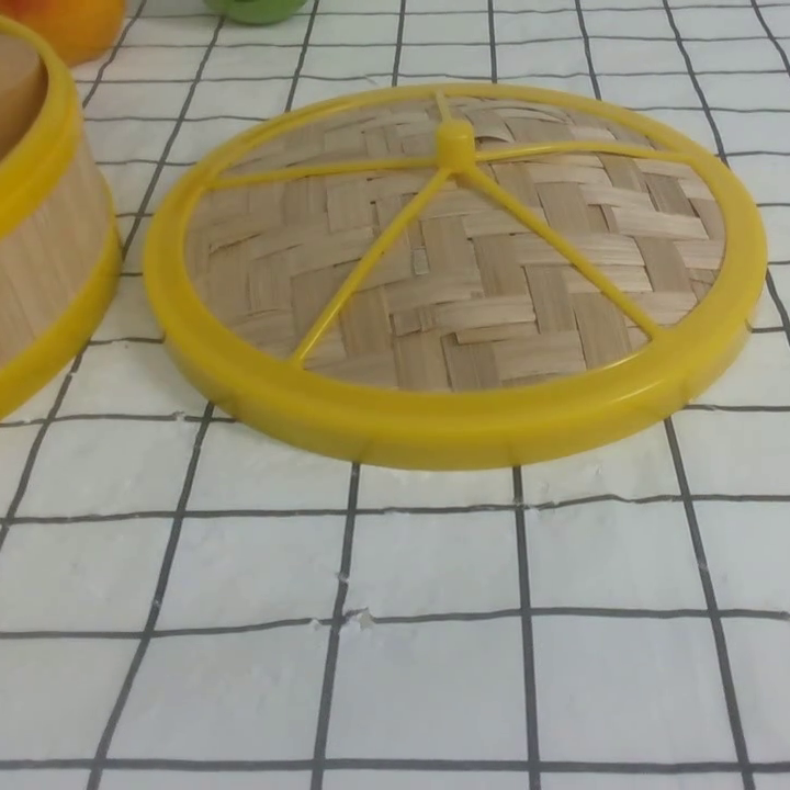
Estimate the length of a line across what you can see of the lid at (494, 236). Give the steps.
Physical span ≈ 22.0 cm
Edges: (147, 262), (753, 218)
Span in pixels = √((753 − 147)² + (262 − 218)²) = 608 px
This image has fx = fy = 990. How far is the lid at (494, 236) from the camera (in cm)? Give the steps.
Depth = focal length × physical span ÷ span in pixels = 990 × 22.0 ÷ 608 = 35.8 cm
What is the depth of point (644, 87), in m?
0.481
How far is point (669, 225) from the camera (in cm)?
35.5
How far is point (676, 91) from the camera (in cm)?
47.7
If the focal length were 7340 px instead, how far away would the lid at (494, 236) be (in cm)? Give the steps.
Depth = focal length × physical span ÷ span in pixels = 7340 × 22.0 ÷ 608 = 265.6 cm
